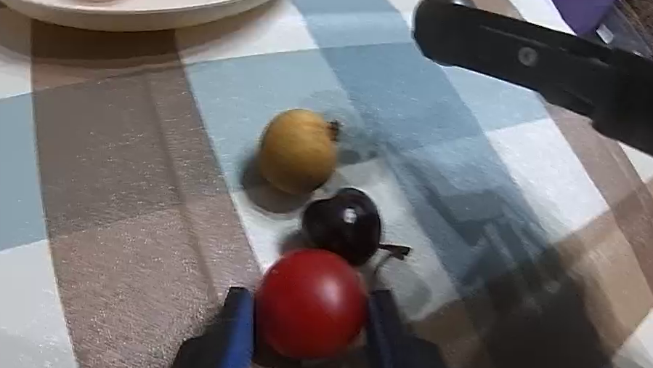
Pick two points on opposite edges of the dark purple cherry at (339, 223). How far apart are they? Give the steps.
Physical size ≈ 2.5 cm
Edges: (322, 199), (367, 262)
Size in pixels = √((367 - 322)² + (262 - 199)²) = 77 px
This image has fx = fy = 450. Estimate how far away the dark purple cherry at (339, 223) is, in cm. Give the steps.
Depth = focal length · physical size / size in pixels = 450 · 2.5 / 77 = 14.6 cm
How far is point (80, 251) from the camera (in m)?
0.129
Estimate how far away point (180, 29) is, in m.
0.189
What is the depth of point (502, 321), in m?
0.159
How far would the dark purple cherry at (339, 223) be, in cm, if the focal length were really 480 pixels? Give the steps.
Depth = focal length · physical size / size in pixels = 480 · 2.5 / 77 = 15.6 cm
